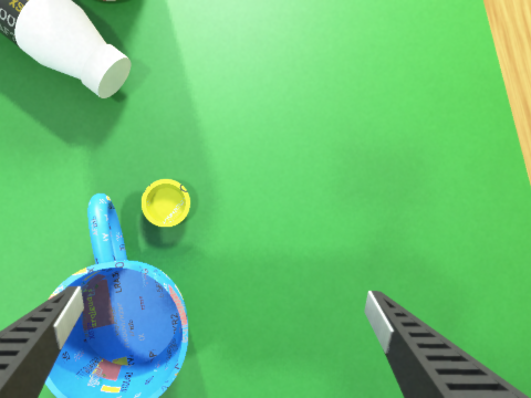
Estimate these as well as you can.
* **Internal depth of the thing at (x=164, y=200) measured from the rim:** 1cm
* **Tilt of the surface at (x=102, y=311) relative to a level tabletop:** 0°
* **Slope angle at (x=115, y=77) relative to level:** 90°
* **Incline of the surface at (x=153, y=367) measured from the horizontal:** 83°
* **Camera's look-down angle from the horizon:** 77°
